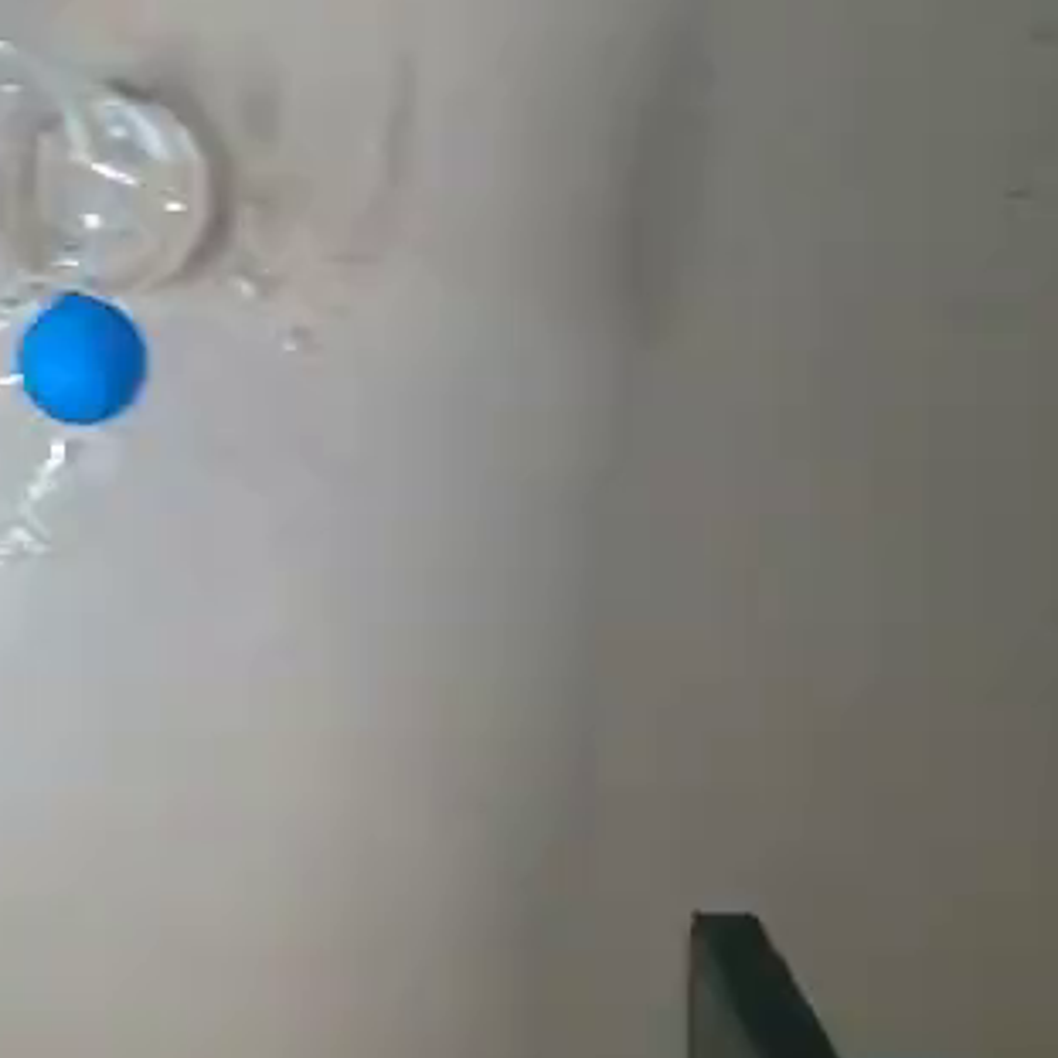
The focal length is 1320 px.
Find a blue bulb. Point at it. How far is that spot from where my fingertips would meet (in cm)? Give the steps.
Where the fingertips would meet: at (310, 926), depth ≈ 15.6 cm
Blue bulb: at (79, 358), depth ≈ 33.9 cm
Ahead = object depth − fingertip depth = 33.9 − 15.6 = 18.3 cm
Right of the fingertips ≈ -6.9 cm
Down from the fingertips ≈ -8.2 cm
Distance = √(ahead² + right² + down²) = √(18.3² + (-6.9)² + (-8.2)²) = 21.2 cm
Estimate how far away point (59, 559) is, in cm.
57.5
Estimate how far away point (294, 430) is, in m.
0.544
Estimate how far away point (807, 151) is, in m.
0.485
